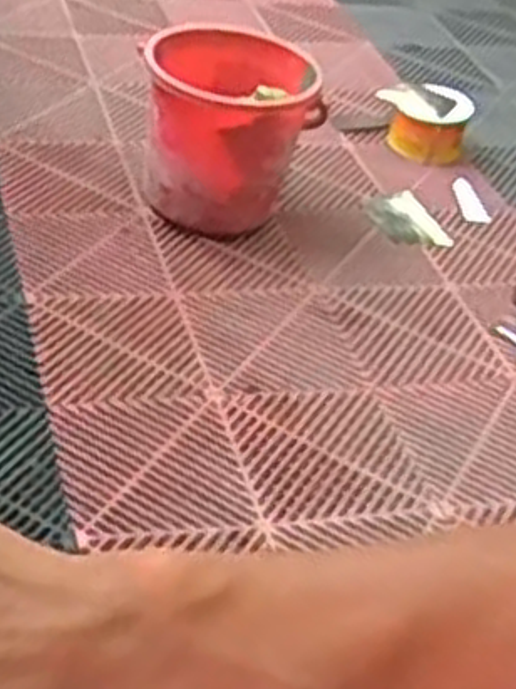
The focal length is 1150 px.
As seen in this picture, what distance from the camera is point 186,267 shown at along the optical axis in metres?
1.57

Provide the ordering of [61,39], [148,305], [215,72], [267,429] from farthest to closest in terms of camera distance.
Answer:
[61,39], [215,72], [148,305], [267,429]

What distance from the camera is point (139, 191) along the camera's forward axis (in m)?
1.74

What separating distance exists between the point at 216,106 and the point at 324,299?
0.29 metres

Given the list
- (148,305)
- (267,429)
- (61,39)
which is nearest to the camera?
(267,429)

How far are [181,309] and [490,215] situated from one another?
0.59 metres

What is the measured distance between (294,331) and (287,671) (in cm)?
116.8

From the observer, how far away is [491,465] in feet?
4.49

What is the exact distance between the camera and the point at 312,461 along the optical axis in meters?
1.31

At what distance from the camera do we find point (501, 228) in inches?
71.41

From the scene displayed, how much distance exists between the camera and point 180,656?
1.048 feet

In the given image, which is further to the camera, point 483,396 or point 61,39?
point 61,39

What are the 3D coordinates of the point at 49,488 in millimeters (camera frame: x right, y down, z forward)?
(-219, 150, 1210)

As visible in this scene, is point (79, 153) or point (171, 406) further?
point (79, 153)

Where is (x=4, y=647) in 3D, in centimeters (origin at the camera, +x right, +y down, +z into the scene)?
(-6.5, 7.7, 29.8)

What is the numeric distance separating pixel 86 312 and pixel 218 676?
1.16 metres

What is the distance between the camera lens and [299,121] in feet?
5.22

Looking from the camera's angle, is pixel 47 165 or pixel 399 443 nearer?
pixel 399 443

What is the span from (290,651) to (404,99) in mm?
1732

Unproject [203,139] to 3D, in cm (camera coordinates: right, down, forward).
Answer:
(-7.4, -27.7, 154.2)

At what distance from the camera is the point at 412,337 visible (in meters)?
1.55

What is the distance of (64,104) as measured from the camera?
1.91m

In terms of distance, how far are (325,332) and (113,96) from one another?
0.68 m
